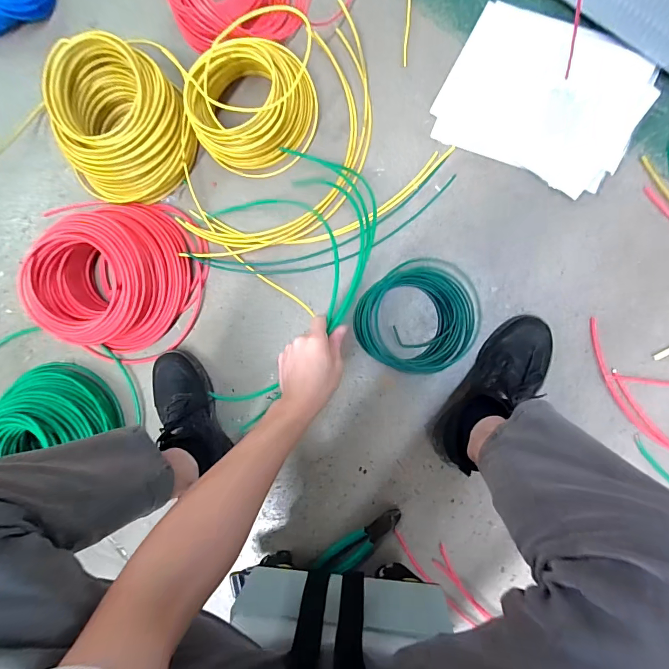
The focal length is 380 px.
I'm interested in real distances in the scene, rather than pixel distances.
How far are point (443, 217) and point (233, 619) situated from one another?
0.691m

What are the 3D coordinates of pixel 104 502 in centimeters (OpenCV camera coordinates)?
(-23.7, 17.3, 39.0)

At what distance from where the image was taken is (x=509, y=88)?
65.1cm

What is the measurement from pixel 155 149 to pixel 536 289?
2.332ft

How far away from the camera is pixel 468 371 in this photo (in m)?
0.661

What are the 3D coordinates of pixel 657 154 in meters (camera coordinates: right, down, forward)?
(0.530, -0.295, 0.620)

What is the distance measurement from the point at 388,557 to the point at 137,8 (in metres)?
1.168

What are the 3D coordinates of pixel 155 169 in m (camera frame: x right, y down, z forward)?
(-0.325, -0.301, 0.689)

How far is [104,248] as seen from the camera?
0.628 metres

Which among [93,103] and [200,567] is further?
[93,103]

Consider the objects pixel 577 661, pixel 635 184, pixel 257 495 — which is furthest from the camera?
pixel 635 184

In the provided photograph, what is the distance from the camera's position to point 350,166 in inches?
27.15

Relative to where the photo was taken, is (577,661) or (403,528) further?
(403,528)

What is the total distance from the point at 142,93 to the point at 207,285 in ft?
1.083

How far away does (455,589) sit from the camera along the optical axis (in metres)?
0.644

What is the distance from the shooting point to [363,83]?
2.231 feet

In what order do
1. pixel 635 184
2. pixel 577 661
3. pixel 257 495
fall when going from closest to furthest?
pixel 577 661, pixel 257 495, pixel 635 184

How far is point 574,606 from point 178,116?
2.695 ft

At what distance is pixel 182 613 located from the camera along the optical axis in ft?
0.997

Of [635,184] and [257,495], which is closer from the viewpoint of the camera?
[257,495]

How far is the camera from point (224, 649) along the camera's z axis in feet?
1.249

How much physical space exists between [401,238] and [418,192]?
86mm

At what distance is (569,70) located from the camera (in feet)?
2.042
